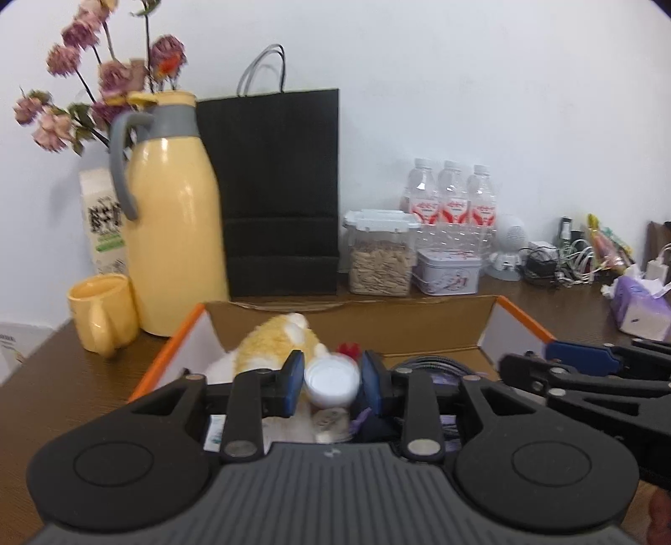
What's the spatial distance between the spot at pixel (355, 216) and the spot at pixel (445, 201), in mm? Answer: 194 mm
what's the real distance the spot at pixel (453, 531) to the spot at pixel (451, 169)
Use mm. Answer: 610 mm
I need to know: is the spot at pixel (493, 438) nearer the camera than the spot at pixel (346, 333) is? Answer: yes
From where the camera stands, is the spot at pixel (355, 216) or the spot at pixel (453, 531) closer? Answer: the spot at pixel (453, 531)
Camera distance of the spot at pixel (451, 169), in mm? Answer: 550 mm
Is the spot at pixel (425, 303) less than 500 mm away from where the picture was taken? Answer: yes
